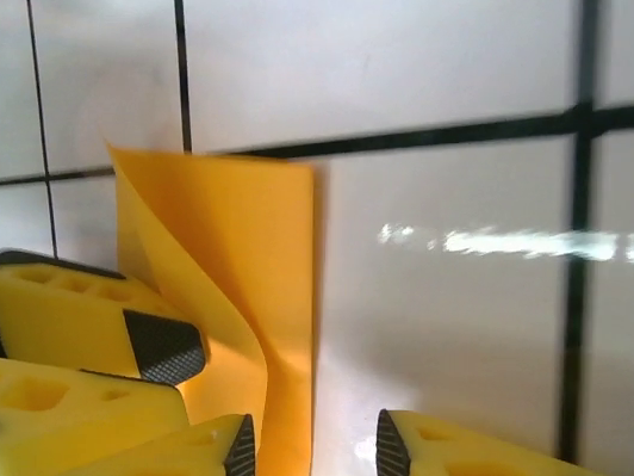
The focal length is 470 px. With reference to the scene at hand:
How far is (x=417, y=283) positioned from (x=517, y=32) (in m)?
0.046

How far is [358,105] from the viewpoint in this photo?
3.85 inches

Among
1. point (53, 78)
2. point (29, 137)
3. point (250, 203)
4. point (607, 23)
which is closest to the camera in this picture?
point (607, 23)

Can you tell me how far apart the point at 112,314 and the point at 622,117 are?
0.402ft

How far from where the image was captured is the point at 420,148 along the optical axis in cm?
9.0

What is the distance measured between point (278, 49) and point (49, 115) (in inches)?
4.99

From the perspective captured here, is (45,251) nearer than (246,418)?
No

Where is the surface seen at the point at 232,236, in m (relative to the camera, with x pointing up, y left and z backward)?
(0.000, 0.022, -0.123)

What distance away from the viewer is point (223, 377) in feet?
0.432

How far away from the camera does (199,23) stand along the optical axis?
4.96 inches

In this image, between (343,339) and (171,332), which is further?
(171,332)

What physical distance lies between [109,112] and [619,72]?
0.146m

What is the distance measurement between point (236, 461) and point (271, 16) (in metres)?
0.095

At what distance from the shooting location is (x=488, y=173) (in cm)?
8.3

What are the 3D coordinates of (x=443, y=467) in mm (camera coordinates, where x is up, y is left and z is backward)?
(-33, -18, -66)

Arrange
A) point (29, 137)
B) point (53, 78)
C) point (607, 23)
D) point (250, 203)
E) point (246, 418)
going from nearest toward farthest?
point (607, 23)
point (246, 418)
point (250, 203)
point (53, 78)
point (29, 137)

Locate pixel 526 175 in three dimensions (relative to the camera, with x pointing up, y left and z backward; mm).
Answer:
(10, -35, -79)

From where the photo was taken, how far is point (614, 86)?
0.070 metres

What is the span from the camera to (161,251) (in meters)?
0.139

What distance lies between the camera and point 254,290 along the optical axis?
12.0 centimetres

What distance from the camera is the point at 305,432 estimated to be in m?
0.116
